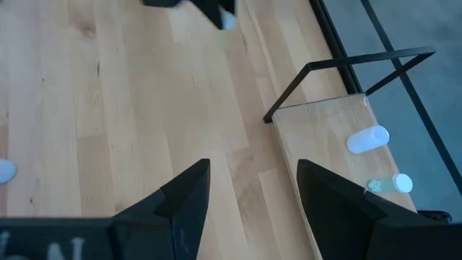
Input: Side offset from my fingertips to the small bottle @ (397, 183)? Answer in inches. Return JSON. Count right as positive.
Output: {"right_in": 9.1}
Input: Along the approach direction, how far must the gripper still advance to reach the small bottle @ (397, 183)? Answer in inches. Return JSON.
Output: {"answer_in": 7.6}
